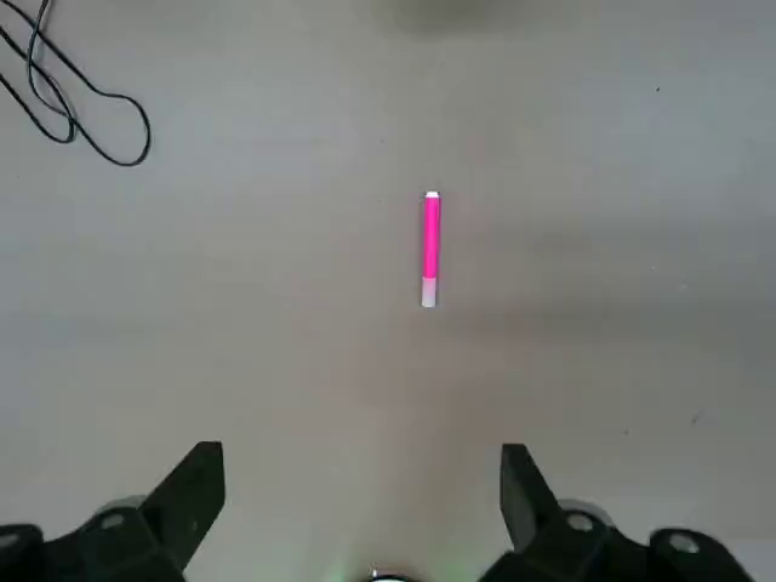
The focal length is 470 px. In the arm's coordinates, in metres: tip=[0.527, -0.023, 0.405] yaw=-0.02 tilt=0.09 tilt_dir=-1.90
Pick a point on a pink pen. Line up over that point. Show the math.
Pink pen: at (432, 197)
Going straight down, the gripper lands at: (398, 265)
Error right in the picture ≈ 0.037 m
Error up in the picture ≈ 0.080 m
Picture right, in the arm's axes = (cos(yaw), sin(yaw)) = (cos(-0.02), sin(-0.02)) = (1.000, -0.020)
Picture up, in the arm's axes = (-sin(yaw), cos(yaw)) = (0.020, 1.000)
Move = error right × picture right + error up × picture up = 0.037 × (1.000, -0.020) + 0.080 × (0.020, 1.000) = (0.039, 0.079) m
New position = tip + move = (0.527, -0.023) + (0.039, 0.079) = (0.566, 0.056) m
Length of the move = √(0.039² + 0.079²) = 0.088 m
Lined up before moving (within 0.02 m)? 0.088 ≥ 0.02, so no
